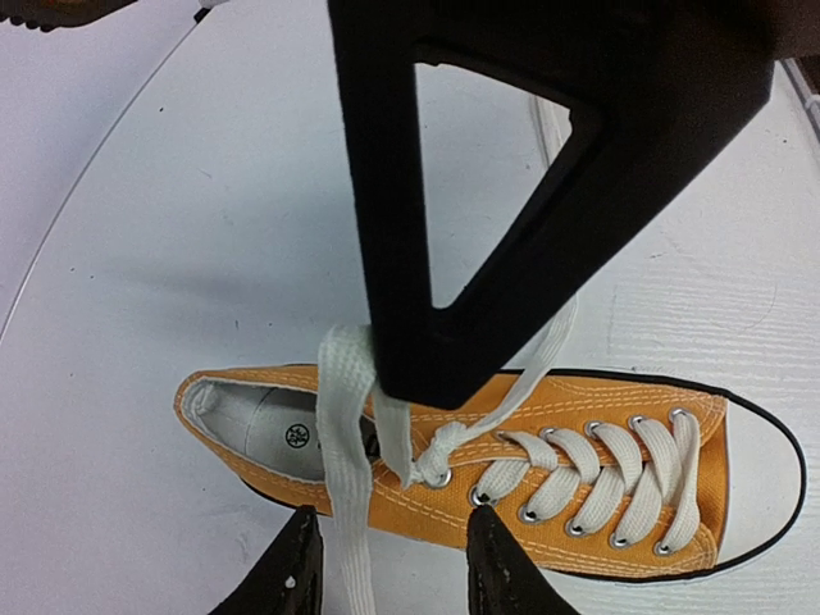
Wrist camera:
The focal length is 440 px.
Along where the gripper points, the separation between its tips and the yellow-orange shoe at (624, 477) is 2.0 centimetres.
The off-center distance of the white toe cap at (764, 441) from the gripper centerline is 13.3 centimetres right.
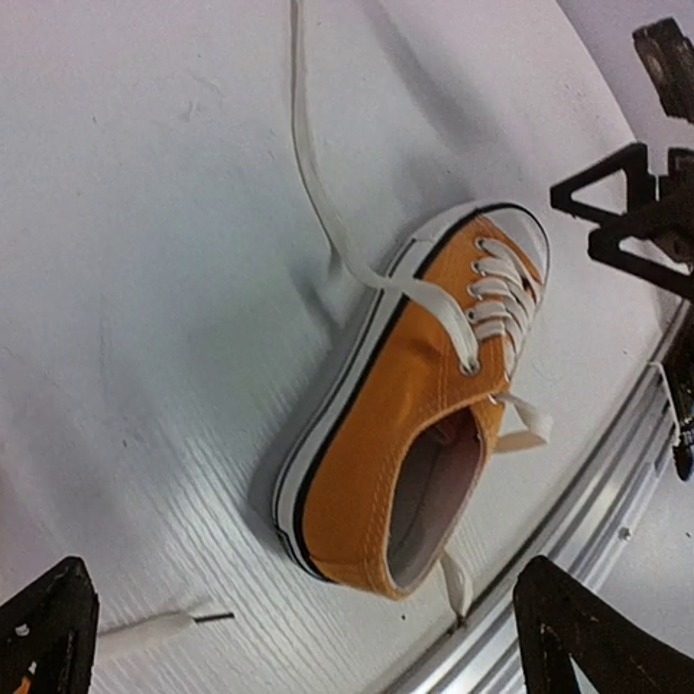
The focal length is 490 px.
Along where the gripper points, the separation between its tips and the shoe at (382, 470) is 7.8 centimetres.
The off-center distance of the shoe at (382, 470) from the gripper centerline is 2.7 centimetres right.
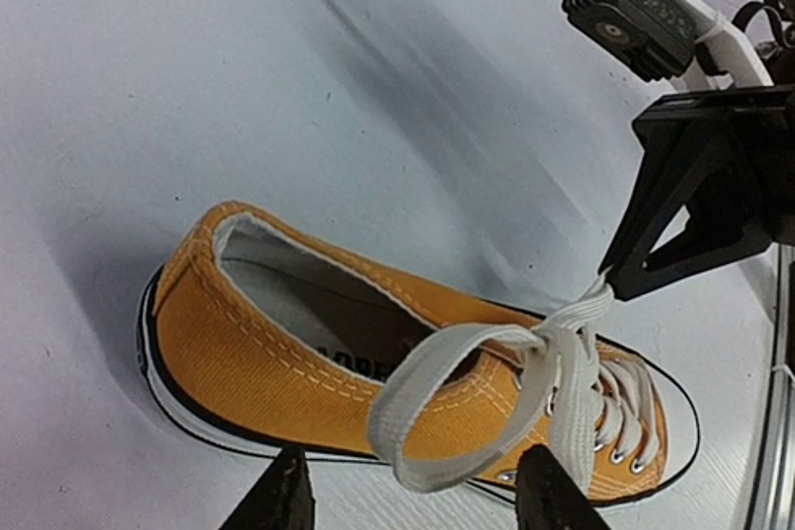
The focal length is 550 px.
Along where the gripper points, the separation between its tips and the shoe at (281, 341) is 2.5 centimetres.
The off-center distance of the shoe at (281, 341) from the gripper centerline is 3.0 centimetres left.
